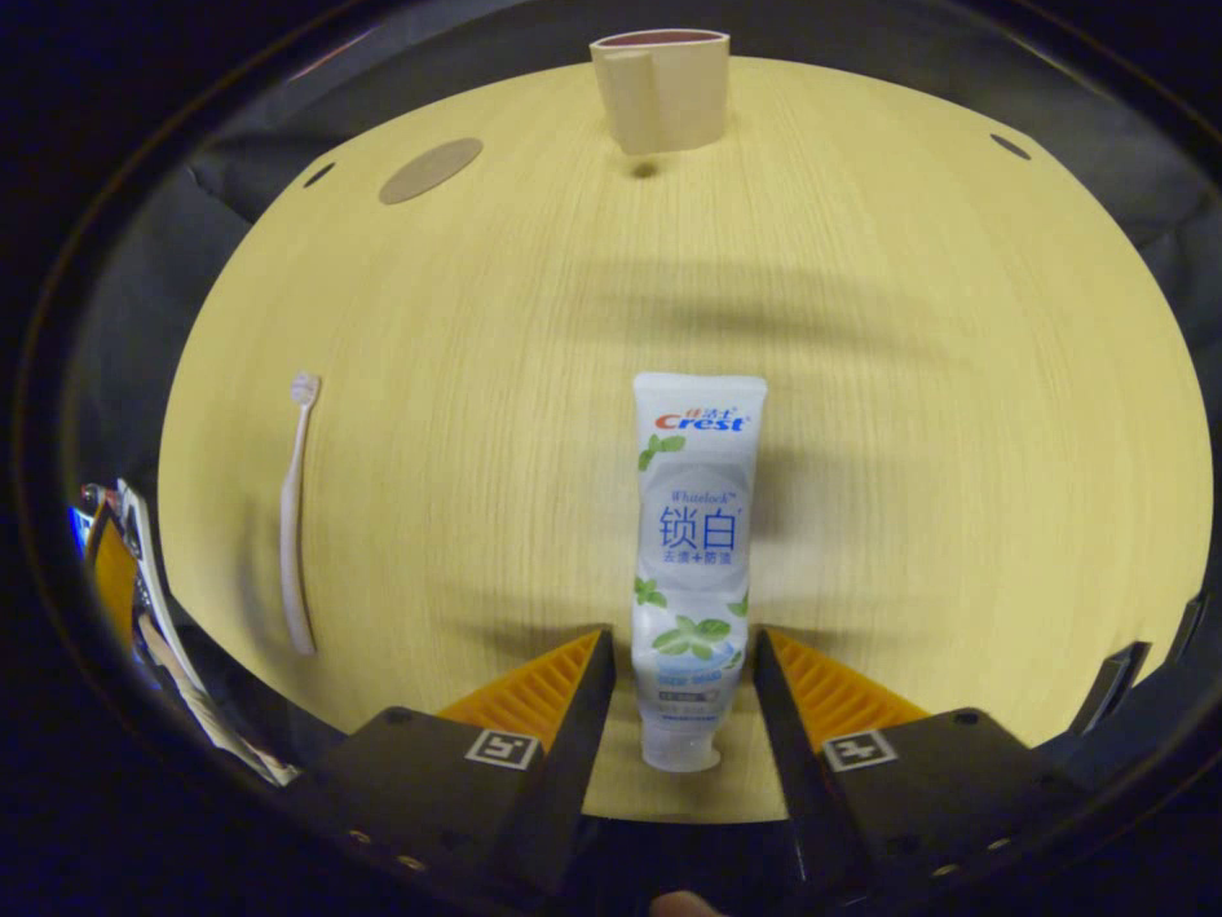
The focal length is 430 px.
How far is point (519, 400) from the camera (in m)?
0.144
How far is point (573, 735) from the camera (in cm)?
8.2
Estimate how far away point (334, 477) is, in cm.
14.3
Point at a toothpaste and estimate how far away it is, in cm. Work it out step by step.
Position in the image: (691, 554)
Edge pixels: (635, 572), (748, 573)
Size in the image = √((748 − 635)² + (573 − 572)²) = 113 px
Real size ≈ 2.9 cm
Depth = focal length × real size ÷ size in the image = 430 × 2.9 ÷ 113 = 11.0 cm
